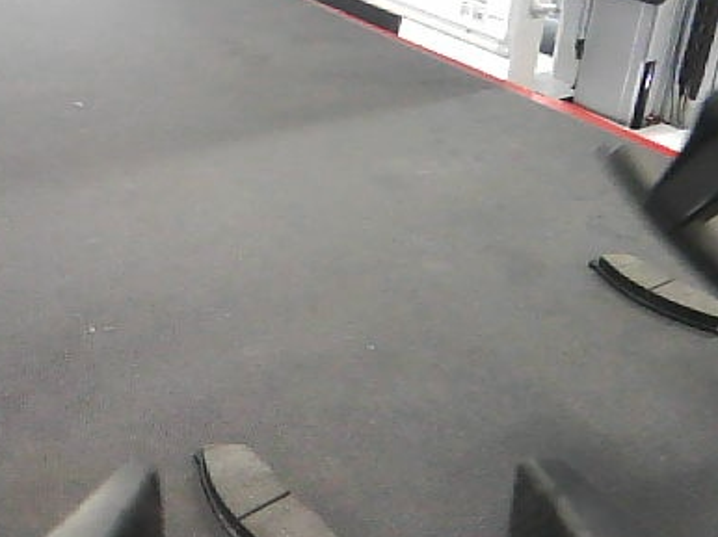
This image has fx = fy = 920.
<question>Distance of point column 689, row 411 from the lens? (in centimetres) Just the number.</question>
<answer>55.9</answer>
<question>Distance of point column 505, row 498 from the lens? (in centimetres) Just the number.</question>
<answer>48.1</answer>
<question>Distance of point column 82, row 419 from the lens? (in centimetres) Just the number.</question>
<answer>51.0</answer>
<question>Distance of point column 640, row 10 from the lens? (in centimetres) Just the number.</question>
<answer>165.2</answer>
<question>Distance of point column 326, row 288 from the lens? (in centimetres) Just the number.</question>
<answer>65.1</answer>
